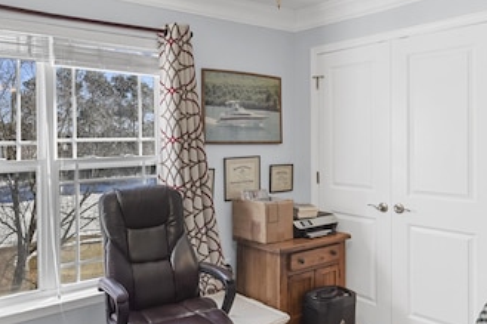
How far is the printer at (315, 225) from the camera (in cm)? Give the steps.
Opposite edges: (293, 230), (337, 220)
Physical size ~ 32.3 cm
Size in the image = sqrt((337 - 293)**2 + (230 - 220)**2) = 45 px
Focal length ~ 460 px
Distance = focal length * physical size / size in the image = 460 * 32.3 / 45 = 330.2 cm
